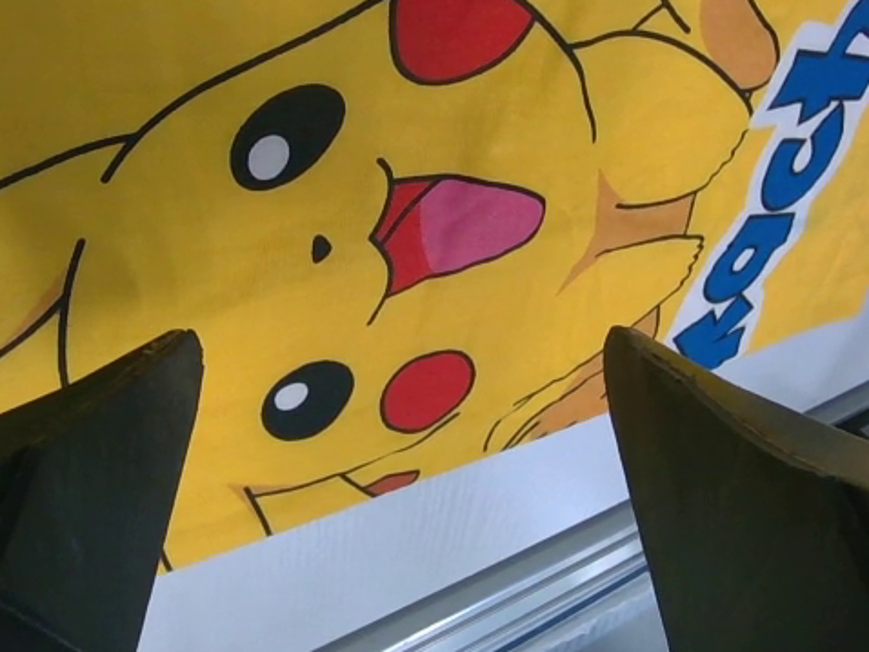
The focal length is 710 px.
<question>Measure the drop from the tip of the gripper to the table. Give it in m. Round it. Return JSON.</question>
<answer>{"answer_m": 0.05}</answer>
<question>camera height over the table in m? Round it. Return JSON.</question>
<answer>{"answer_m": 0.14}</answer>
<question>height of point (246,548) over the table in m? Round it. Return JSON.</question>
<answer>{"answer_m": 0.00}</answer>
